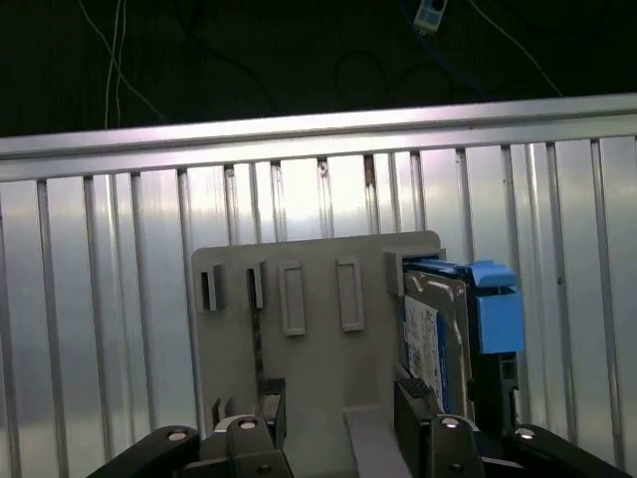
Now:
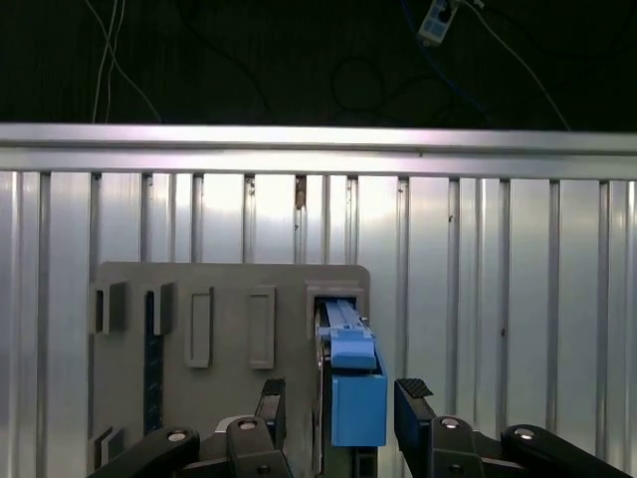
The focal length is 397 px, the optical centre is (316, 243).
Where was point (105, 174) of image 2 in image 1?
[190, 169]
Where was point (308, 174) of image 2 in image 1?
[374, 153]
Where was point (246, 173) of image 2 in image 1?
[318, 157]
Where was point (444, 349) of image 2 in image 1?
hidden
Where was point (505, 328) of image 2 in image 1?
[561, 277]
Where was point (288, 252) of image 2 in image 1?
[363, 225]
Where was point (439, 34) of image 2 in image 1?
[434, 22]
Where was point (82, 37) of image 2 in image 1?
[86, 54]
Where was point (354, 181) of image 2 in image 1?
[415, 156]
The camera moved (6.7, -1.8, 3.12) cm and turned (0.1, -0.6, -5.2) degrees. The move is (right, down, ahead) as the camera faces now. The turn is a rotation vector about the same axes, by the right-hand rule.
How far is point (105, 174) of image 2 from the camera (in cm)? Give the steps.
Same point in image 1: (190, 169)
Lens distortion: small
Without the rotation = (190, 169) rotated by (-0.1, 0.6, 5.2) degrees = (202, 159)
Shift in x = 202 - 105 = 97 px
Pixels from centre = 202 - 316 = -114 px
Depth = (focal length × move right - pixels from centre × move ahead) / shift = (397 × 6.7 - (-114) × 3.12) / 97 = (2659.9 - (-355.68)) / 97 = 3015.58 / 97 = 31.1 cm
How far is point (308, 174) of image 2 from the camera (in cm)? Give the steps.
Same point in image 1: (374, 153)
Lens distortion: small
Without the rotation = (374, 153) rotated by (-0.1, 0.6, 5.2) degrees = (386, 159)
Shift in x = 386 - 308 = 78 px
Pixels from centre = 386 - 316 = 70 px
Depth = (focal length × move right - pixels from centre × move ahead) / shift = (397 × 6.7 - 70 × 3.12) / 78 = (2659.9 - 218.4) / 78 = 2441.5 / 78 = 31.3 cm
